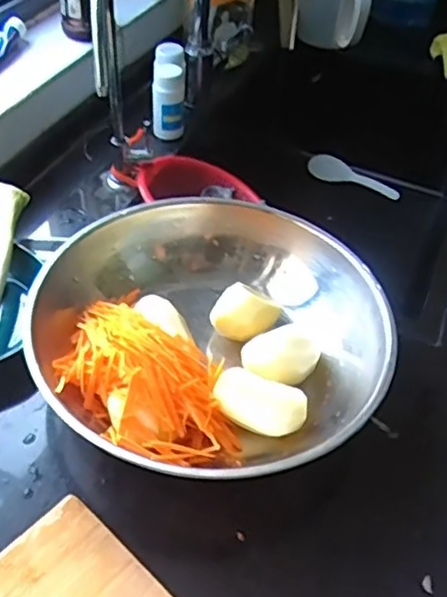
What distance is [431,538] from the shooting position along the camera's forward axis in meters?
0.50

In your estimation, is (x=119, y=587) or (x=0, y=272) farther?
(x=0, y=272)

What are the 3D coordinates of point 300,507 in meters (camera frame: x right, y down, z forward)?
(0.061, 0.167, 0.507)

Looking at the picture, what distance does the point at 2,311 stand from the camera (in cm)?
62.2

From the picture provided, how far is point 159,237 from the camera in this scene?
0.64 metres

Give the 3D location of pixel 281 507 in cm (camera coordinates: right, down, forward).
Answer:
(4.6, 16.6, 50.6)

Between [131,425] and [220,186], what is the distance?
1.421 feet

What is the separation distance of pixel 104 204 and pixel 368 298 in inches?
13.89

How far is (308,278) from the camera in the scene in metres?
0.63

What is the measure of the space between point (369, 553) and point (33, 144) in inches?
23.61

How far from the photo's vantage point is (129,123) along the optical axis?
3.053 ft

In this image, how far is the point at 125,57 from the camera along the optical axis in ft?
3.06

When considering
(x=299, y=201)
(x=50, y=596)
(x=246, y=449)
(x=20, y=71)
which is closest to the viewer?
(x=50, y=596)

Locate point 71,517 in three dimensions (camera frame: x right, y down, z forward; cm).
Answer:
(-11.3, 16.2, 46.3)

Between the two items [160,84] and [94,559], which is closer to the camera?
[94,559]

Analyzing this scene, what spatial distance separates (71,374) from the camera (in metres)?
0.53

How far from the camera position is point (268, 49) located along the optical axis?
1.09 metres

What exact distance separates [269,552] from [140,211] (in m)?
0.34

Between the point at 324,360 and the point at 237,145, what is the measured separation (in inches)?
26.94

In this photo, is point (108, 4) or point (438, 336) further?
point (108, 4)

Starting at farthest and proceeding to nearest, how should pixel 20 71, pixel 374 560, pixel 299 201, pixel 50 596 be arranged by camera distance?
1. pixel 299 201
2. pixel 20 71
3. pixel 374 560
4. pixel 50 596

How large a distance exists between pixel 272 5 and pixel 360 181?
0.33 m

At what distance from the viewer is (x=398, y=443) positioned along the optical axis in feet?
1.80
